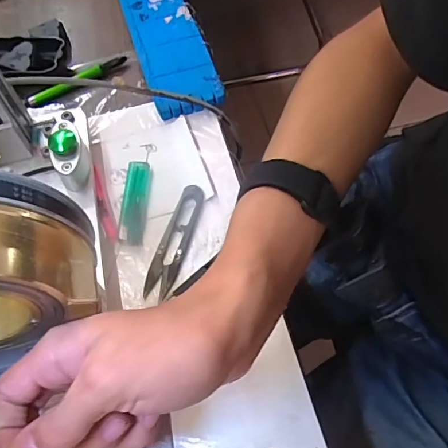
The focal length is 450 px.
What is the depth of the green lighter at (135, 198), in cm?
39.3
